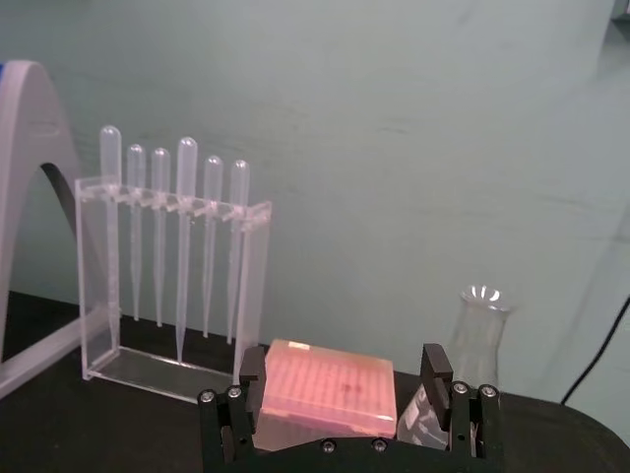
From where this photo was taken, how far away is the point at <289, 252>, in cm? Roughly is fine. approx. 75 cm
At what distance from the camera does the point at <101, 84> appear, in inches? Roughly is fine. approx. 28 in
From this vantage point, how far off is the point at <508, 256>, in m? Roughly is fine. approx. 0.71 m
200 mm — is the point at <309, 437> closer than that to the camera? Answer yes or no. no
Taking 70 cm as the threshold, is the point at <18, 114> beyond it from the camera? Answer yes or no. no
